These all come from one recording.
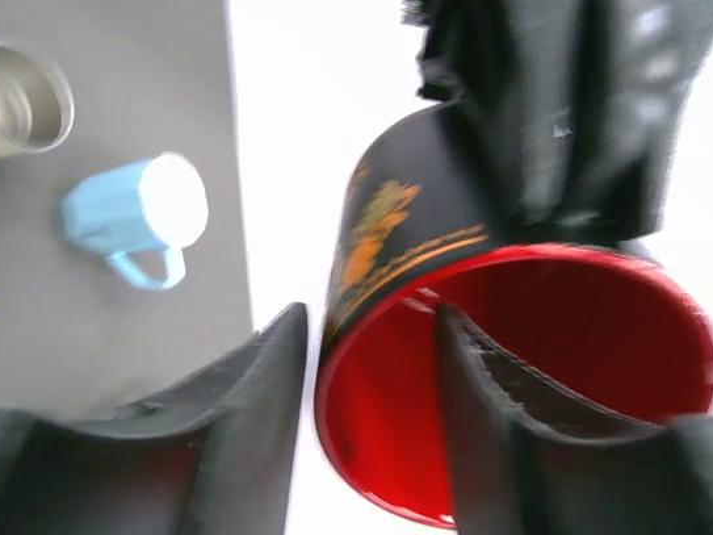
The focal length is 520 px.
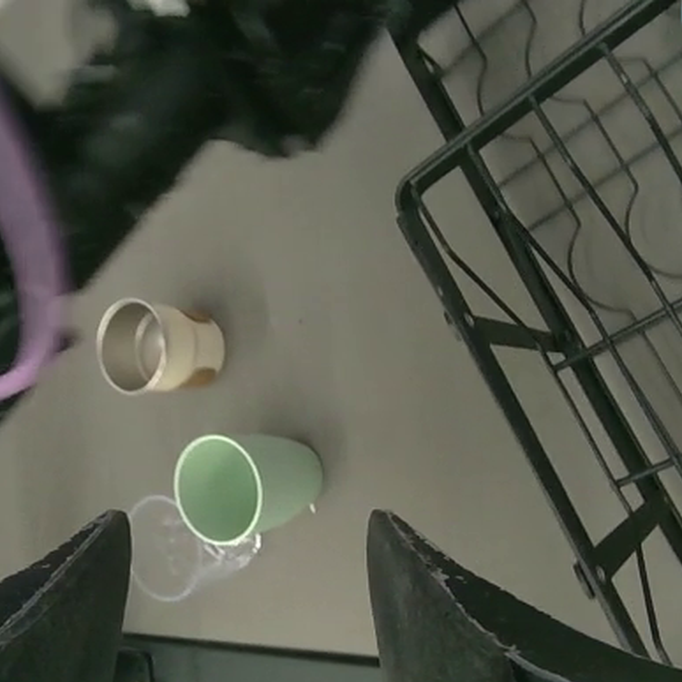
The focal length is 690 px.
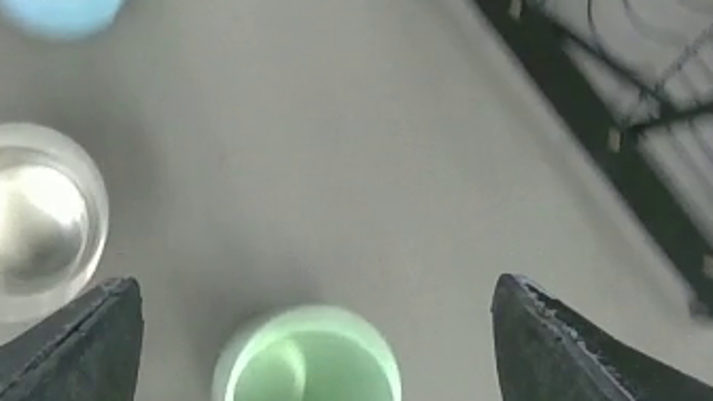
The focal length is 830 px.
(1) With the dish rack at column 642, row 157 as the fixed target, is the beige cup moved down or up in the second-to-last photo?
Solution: Up.
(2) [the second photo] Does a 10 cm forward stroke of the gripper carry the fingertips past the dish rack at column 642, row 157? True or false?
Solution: False.
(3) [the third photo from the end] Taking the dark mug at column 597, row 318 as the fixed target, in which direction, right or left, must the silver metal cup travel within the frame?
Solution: Right.
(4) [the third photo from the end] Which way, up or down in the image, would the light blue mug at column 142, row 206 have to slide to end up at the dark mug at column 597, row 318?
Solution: Down.
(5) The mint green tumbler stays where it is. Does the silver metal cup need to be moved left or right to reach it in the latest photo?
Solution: Right.
